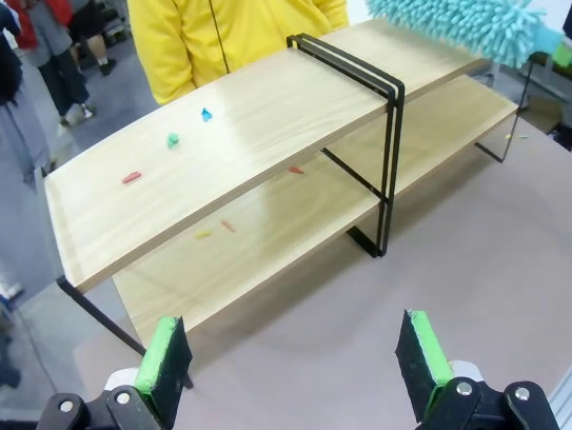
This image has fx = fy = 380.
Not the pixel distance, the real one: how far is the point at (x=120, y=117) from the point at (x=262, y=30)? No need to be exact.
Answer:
approximately 2.14 meters
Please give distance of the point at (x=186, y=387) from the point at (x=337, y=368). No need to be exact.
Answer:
approximately 0.25 meters
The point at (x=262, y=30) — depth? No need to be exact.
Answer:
approximately 0.68 meters
